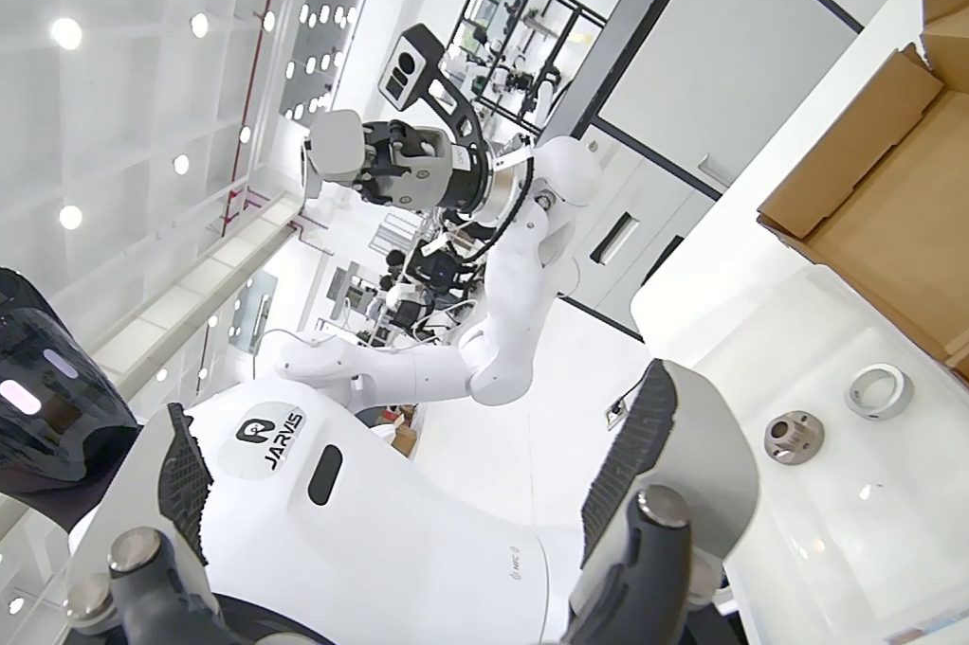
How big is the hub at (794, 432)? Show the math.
Real size ≈ 5.3 cm
Endpoints: (794, 411), (794, 465)
Size in the image = 465 - 411 = 54 px
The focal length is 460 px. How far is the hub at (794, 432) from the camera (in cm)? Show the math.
Distance = focal length * real size / size in the image = 460 * 5.3 / 54 = 45.1 cm
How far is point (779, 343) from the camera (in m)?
0.50
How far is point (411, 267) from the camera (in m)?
3.46
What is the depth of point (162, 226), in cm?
497.7
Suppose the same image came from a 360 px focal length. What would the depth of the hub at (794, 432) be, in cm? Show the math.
Distance = focal length * real size / size in the image = 360 * 5.3 / 54 = 35.3 cm
